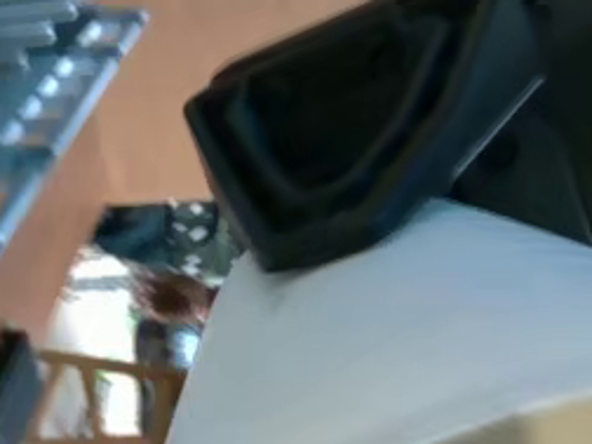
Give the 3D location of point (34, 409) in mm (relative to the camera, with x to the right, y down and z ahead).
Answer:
(-209, 150, 579)

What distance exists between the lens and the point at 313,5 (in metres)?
0.814

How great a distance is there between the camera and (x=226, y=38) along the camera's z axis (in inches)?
32.35

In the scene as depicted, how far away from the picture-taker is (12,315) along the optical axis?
0.593 m

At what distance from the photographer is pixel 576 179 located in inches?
6.85

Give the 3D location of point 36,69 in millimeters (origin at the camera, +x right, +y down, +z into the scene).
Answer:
(-174, -102, 498)

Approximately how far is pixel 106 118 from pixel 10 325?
1.095 feet

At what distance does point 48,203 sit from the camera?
27.01 inches

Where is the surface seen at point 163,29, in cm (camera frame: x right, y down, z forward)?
(-14.2, -20.3, 81.2)

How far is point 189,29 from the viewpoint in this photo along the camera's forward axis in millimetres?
814

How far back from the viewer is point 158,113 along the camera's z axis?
0.856 meters

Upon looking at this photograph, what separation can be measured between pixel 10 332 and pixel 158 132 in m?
0.355

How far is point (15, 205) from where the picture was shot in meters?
0.362

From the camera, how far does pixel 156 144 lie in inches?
34.35
